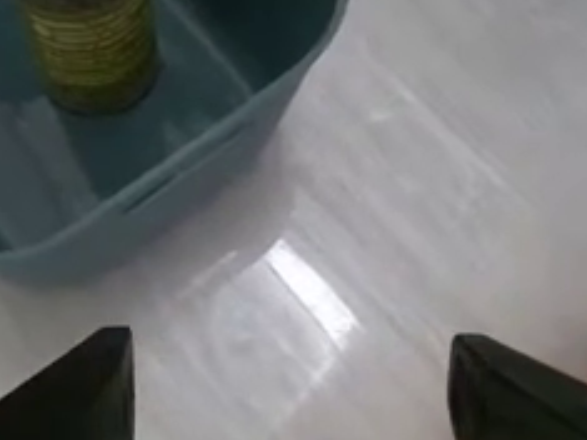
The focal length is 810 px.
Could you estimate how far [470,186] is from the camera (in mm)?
300

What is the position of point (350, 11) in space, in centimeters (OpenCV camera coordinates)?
(2.2, -8.2, 32.2)

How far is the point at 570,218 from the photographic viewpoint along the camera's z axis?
29.9 centimetres

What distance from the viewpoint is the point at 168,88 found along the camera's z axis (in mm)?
299

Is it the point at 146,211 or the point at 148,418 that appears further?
the point at 148,418

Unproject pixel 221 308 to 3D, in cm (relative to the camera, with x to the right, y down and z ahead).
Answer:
(-2.5, 3.0, 27.7)

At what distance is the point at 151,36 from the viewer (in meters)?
0.273

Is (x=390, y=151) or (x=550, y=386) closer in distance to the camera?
(x=550, y=386)

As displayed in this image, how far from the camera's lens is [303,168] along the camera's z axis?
0.297m

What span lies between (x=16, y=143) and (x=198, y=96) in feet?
0.226

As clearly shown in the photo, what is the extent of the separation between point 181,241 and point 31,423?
21.1 cm

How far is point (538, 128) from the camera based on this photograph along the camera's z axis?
12.23 inches

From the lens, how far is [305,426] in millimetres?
266

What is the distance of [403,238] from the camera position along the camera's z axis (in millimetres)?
291

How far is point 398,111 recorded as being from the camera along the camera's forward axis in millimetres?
309

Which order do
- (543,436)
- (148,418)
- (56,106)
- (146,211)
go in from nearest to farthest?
1. (543,436)
2. (146,211)
3. (148,418)
4. (56,106)

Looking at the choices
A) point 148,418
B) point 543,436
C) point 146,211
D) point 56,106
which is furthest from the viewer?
point 56,106

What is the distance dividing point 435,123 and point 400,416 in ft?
0.356

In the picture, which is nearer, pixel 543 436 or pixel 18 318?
pixel 543 436

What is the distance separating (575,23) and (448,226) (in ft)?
0.335

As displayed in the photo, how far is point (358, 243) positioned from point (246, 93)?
0.069m

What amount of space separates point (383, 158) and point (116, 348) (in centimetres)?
21.6

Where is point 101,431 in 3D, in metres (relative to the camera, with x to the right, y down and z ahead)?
(-0.020, 0.022, 0.082)
